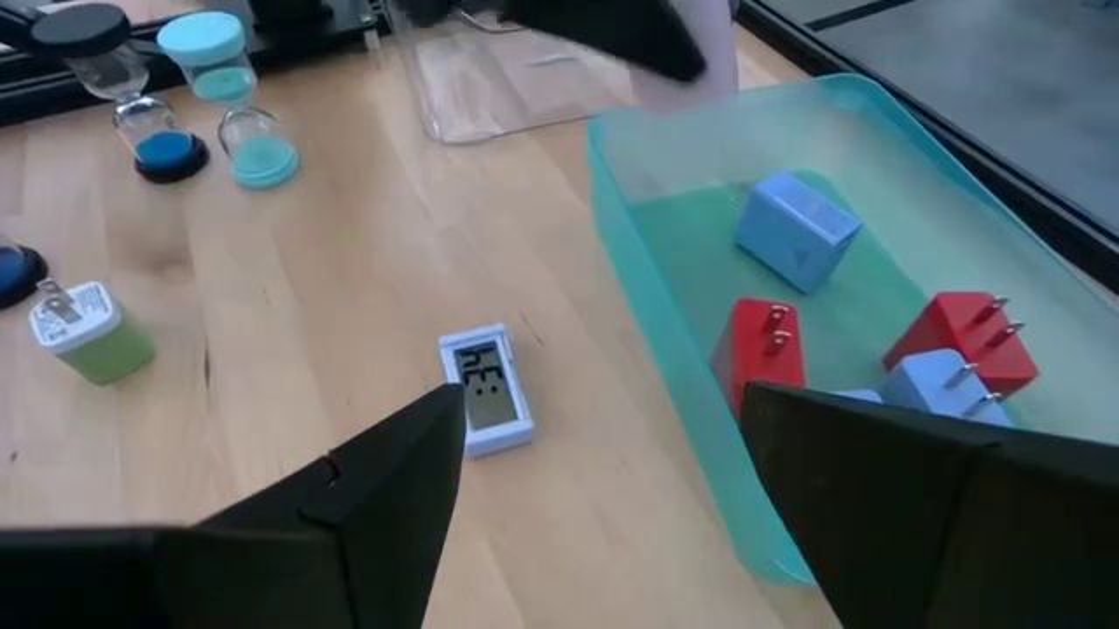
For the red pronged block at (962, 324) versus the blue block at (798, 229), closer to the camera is the red pronged block.
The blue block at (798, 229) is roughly 60 millimetres across.
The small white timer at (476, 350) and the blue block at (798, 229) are 185 millimetres apart.
